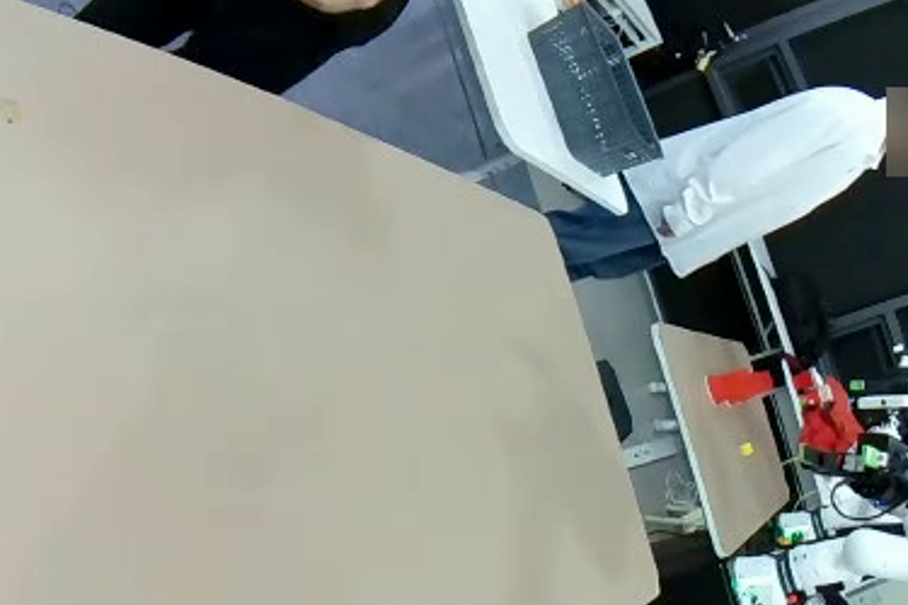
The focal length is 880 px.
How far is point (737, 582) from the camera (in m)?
2.065
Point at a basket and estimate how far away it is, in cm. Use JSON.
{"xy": [599, 100], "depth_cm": 149.6}
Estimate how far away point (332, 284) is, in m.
0.756
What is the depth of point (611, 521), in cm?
116.5
